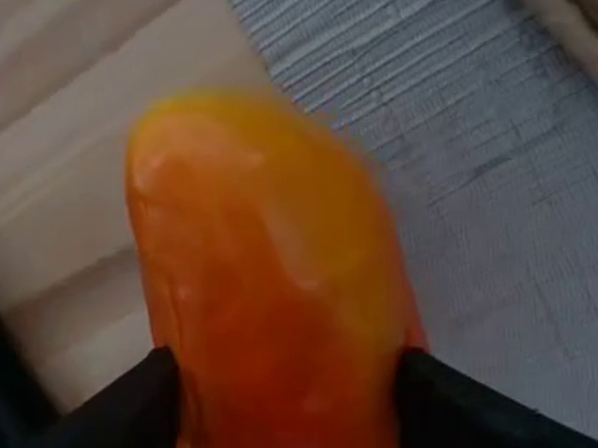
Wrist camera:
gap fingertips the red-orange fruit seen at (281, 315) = 2 centimeters.
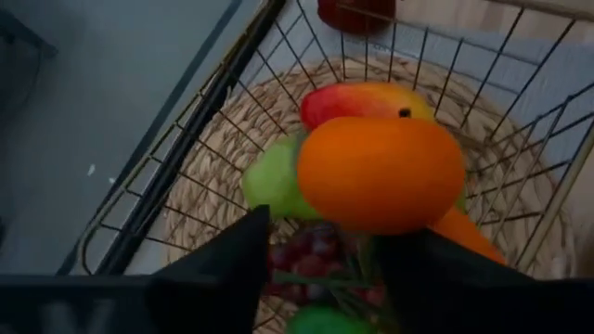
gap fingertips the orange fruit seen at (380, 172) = 5 centimeters.
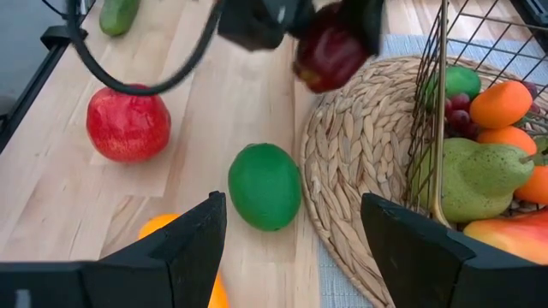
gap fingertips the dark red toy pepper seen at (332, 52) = 16 centimeters.
